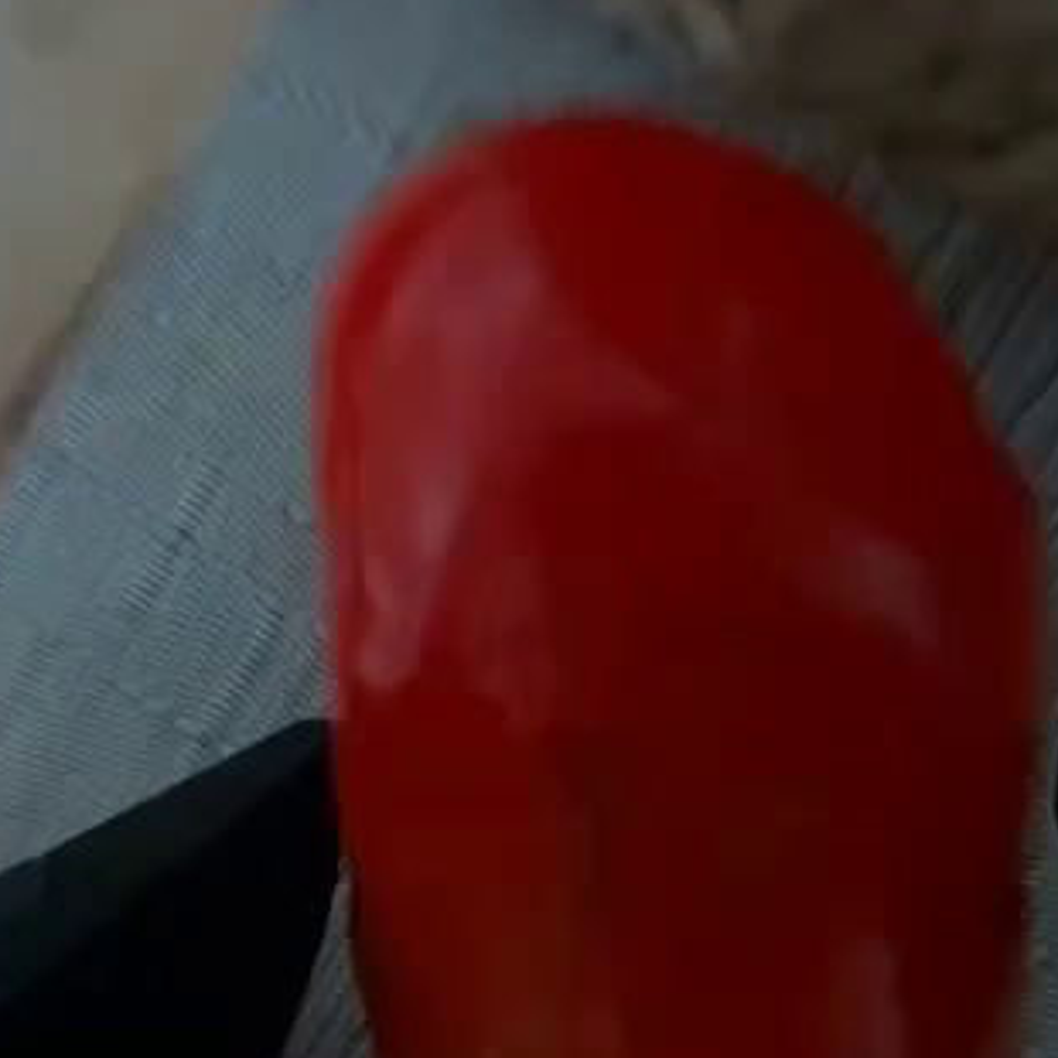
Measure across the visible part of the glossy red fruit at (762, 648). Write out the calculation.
Actual size ≈ 6.9 cm
Edges: (325, 648), (1042, 648)
Size in the image = 1042 - 325 = 717 px
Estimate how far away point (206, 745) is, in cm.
14.1
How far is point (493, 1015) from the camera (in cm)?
9.8
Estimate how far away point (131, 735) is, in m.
0.143
